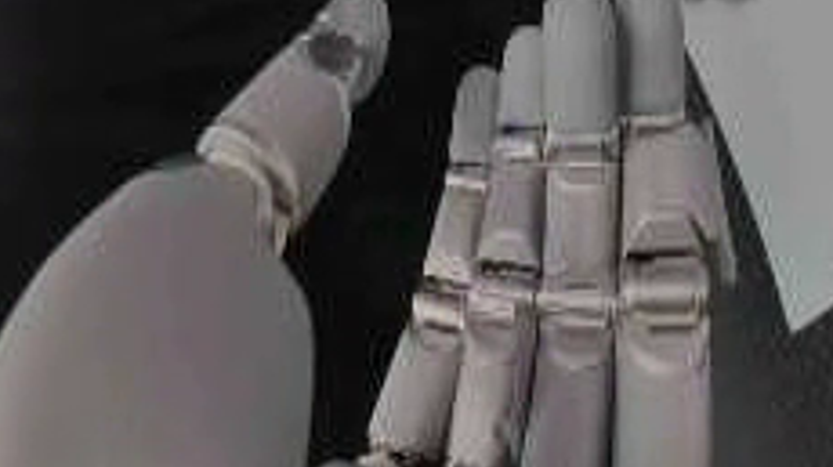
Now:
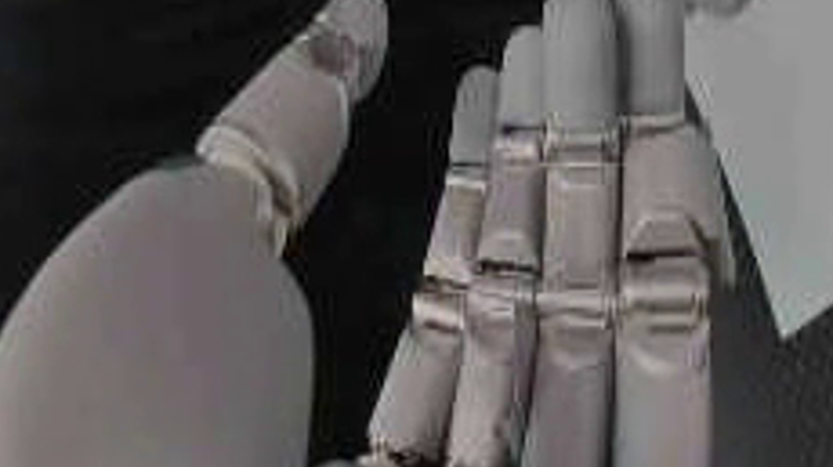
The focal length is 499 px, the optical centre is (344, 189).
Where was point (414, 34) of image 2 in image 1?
[418, 28]
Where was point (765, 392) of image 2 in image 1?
[774, 388]
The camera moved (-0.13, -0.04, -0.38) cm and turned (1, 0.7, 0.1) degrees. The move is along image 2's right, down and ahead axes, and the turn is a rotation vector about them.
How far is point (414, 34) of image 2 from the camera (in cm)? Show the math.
Match in image 1: (418, 28)
Lens distortion: too large to triangulate
Depth: about 63.7 cm
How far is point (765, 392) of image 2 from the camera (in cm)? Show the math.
Match in image 1: (774, 388)
Lens distortion: too large to triangulate
Depth: about 18.7 cm
